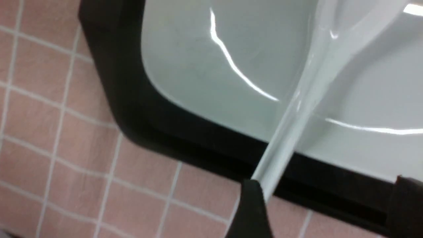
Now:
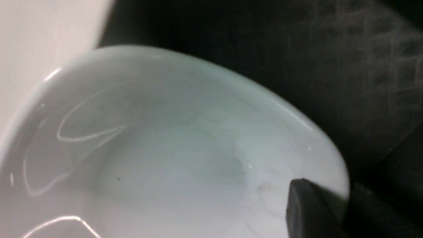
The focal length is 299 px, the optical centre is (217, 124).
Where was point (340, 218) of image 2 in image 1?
on the gripper
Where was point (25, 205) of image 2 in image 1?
out of view
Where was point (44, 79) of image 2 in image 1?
out of view
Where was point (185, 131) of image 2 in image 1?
out of view
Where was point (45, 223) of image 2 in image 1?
out of view
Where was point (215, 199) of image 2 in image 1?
out of view
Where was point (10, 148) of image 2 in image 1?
out of view
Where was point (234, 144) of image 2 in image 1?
out of view
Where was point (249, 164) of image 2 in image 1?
out of view
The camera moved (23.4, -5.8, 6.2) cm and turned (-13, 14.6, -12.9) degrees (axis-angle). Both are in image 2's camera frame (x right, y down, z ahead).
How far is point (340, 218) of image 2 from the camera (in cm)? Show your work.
Match in image 1: it moves with the camera, so can't triangulate
Estimated depth ≈ 10.9 cm
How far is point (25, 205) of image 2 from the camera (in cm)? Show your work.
Match in image 1: out of view, so can't triangulate
Estimated depth ≈ 12.9 cm
